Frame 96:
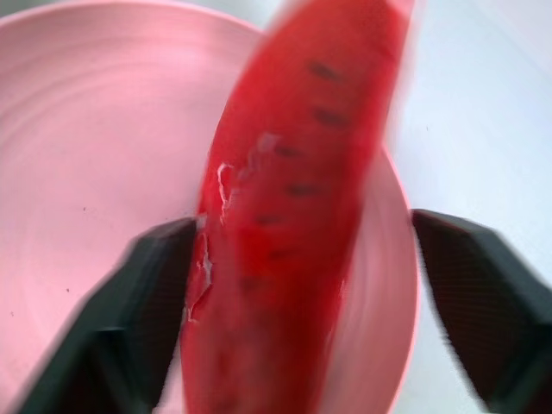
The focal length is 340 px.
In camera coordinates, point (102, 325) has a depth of 2.3 inches.
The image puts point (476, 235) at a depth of 3.0 inches.
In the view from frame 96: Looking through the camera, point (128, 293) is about 2.5 inches away.
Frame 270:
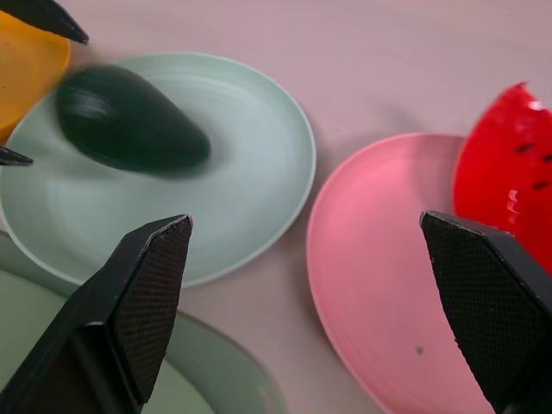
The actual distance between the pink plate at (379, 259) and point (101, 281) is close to 6.6 inches.
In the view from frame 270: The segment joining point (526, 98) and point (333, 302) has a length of 5.9 inches.
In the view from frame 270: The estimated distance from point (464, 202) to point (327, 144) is 3.9 inches.
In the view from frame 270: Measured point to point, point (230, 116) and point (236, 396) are 7.5 inches apart.
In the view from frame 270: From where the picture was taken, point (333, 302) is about 7.2 inches away.
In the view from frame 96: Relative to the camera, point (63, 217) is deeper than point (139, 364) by 2.2 inches.
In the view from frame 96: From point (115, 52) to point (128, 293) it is 4.5 inches.
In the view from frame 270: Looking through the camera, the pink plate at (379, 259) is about 7.9 inches away.
